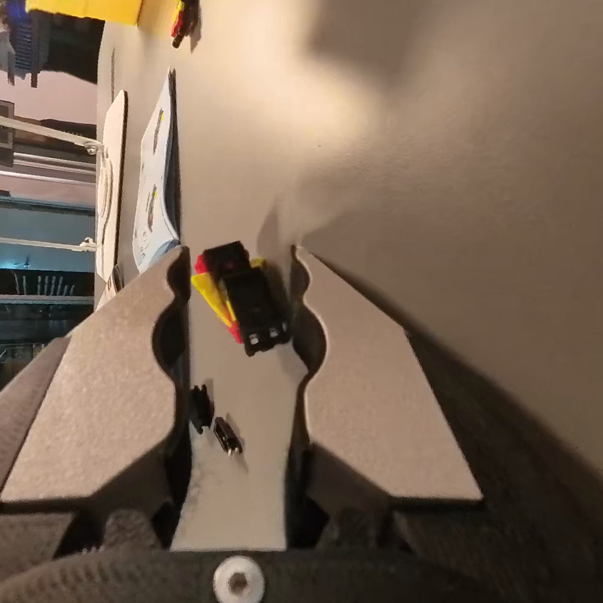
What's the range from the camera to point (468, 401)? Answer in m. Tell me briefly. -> From the lens, point (468, 401) is about 0.085 meters away.
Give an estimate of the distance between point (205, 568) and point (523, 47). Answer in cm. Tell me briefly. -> Point (523, 47) lies at a distance from point (205, 568) of about 10.7 centimeters.
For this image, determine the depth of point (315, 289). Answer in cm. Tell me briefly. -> The z-distance from the camera to point (315, 289) is 11.2 centimeters.
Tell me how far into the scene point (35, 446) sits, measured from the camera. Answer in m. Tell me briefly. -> Seen from the camera, point (35, 446) lies at a depth of 0.065 meters.
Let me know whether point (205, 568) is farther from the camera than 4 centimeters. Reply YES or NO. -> YES
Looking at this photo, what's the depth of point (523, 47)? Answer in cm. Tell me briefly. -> The estimated depth of point (523, 47) from the camera is 9.1 centimeters.
